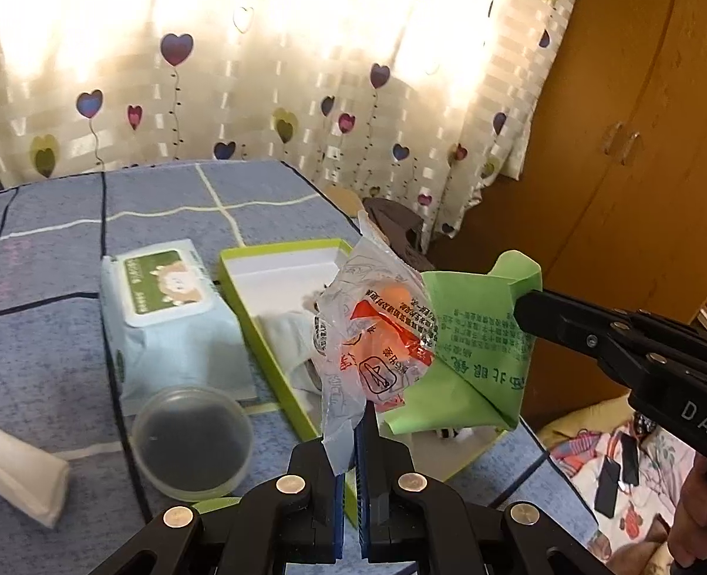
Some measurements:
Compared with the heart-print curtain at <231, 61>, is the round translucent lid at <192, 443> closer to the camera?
yes
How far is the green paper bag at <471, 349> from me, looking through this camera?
~0.176 m
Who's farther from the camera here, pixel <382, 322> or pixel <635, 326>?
pixel <635, 326>
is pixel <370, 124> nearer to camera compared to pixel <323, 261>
no
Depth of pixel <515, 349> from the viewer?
~0.158 m
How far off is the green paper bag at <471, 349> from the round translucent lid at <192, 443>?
~0.158 m
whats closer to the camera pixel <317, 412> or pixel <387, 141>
pixel <317, 412>
